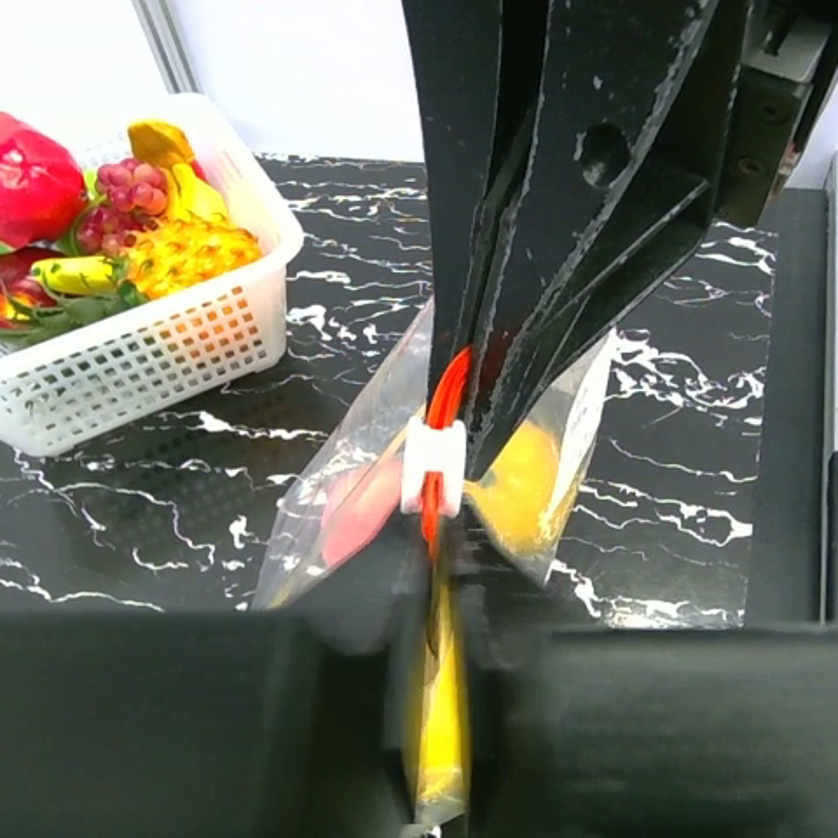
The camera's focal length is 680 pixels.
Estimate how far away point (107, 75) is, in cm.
73.5
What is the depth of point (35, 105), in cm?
66.7
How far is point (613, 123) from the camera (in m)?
0.095
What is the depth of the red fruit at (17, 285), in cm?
52.6
